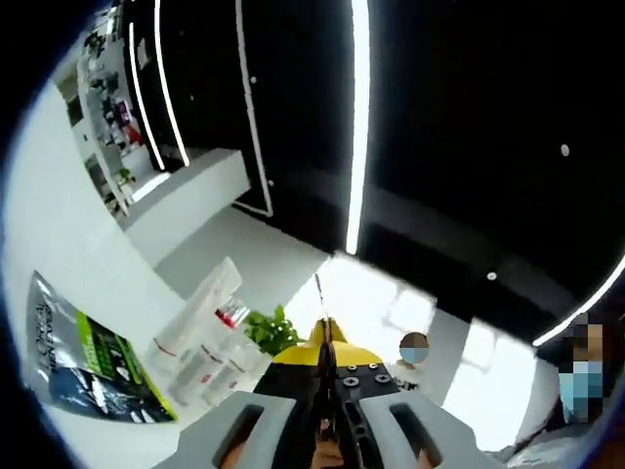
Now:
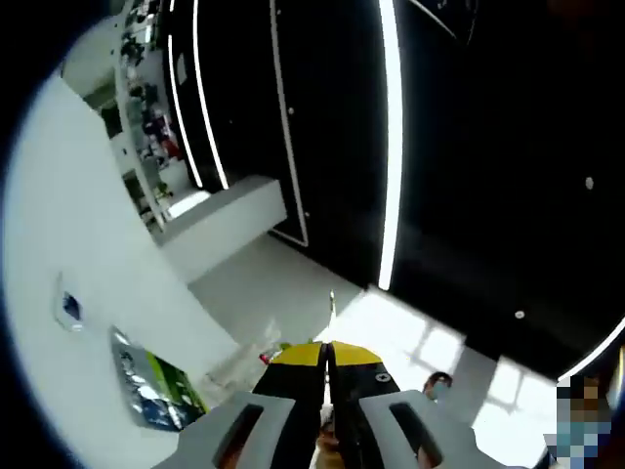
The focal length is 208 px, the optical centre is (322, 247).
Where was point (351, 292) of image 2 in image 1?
[317, 259]
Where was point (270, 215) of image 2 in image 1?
[233, 187]
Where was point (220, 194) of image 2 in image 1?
[181, 172]
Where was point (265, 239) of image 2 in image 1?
[227, 212]
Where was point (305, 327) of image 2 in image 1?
[271, 297]
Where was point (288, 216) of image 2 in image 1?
[251, 187]
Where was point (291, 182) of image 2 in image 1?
[254, 152]
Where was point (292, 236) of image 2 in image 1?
[255, 207]
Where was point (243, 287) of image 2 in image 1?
[210, 264]
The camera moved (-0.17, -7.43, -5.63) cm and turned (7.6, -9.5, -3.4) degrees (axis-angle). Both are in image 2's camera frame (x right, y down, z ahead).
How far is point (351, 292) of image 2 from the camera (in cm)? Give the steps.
Match in image 1: (317, 259)
Lens distortion: small
With the camera's turn undone = (317, 259) rotated by (-7.6, 9.5, 3.4) degrees = (350, 288)
Parallax in y = 288 - 292 = -4 px, too small to triangulate
Estimated depth ≈ 311.0 cm
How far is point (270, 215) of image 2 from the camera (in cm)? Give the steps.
Match in image 1: (233, 187)
Lens distortion: too large to triangulate
Estimated depth ≈ 326.7 cm
